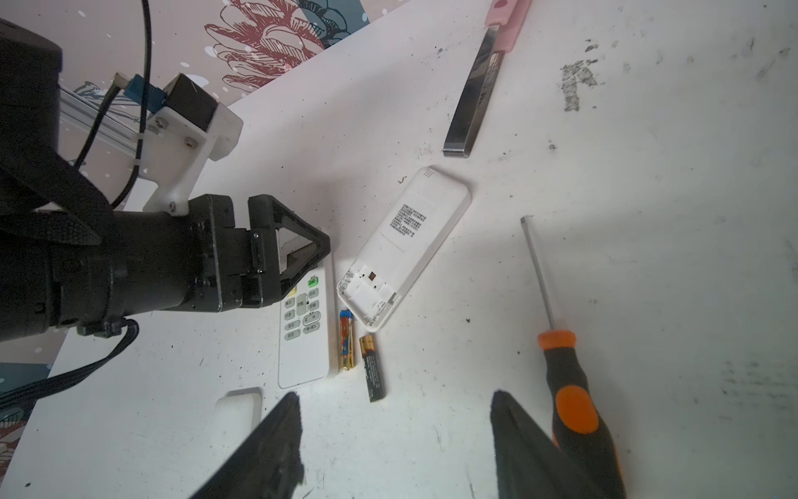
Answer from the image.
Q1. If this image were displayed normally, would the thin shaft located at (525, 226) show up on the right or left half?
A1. right

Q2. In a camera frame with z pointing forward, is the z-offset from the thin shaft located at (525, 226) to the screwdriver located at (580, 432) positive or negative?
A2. negative

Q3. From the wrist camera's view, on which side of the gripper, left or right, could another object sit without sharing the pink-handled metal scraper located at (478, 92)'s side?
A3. left

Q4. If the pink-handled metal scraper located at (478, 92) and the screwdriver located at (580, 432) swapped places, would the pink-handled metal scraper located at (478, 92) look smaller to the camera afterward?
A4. no

